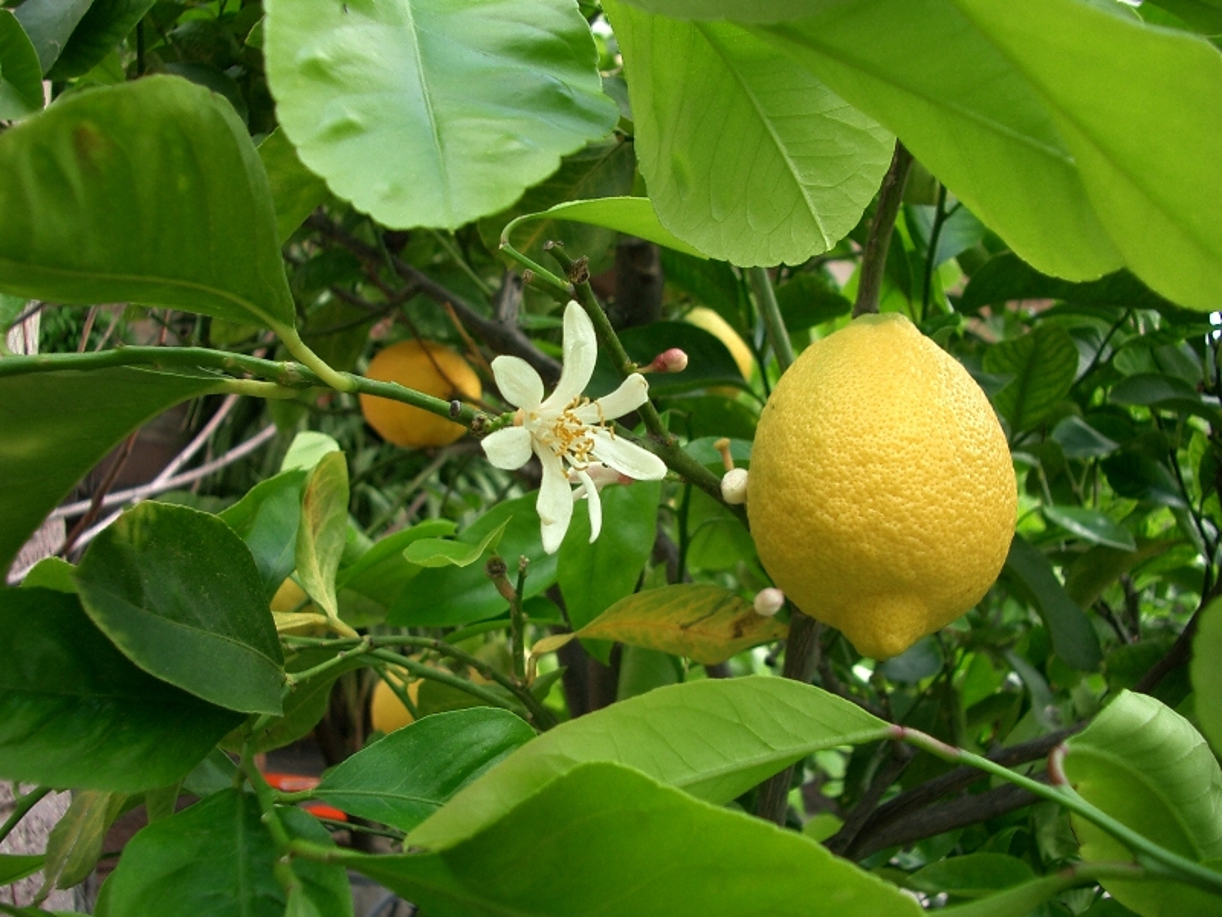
Q: Would you mind estimating how wide the white flower is (inches)? Leave out the unit.
A: 1.7
Q: Before the grasp: does the orange fruit in background at pixel 420,378 fit within a 3 in grip aperture? Write 1 for yes and 0 for no.
A: 1
Q: how wide would u say the white petal at pixel 553,502 is
Give it in inches. Leave out the unit.
A: 0.4
Q: Depth of the orange fruit in background at pixel 420,378 from the viewer (inches)? Leave out the unit.
A: 26.4
Q: How wide is the citrus fruit at pixel 882,486, for grasping purposes (inches)? Leave out the unit.
A: 2.5
